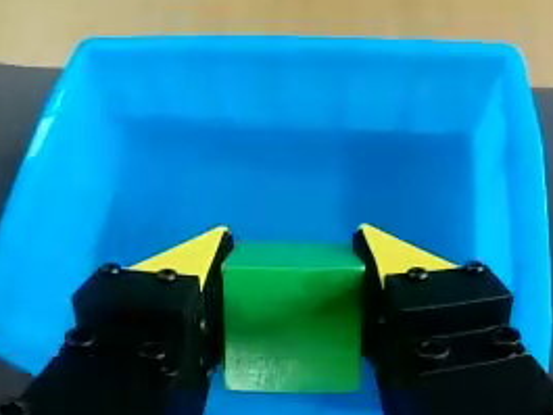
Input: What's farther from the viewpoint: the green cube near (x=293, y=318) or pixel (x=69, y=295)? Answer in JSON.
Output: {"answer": "pixel (x=69, y=295)"}
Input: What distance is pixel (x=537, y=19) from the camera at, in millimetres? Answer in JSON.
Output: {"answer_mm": 1017}
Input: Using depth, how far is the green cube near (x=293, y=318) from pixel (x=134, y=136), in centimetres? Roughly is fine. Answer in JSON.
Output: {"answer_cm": 20}
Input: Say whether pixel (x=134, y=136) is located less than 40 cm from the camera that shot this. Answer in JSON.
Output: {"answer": true}
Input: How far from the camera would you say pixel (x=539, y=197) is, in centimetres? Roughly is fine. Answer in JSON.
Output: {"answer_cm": 14}
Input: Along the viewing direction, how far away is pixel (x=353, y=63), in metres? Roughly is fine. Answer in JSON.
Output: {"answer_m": 0.18}
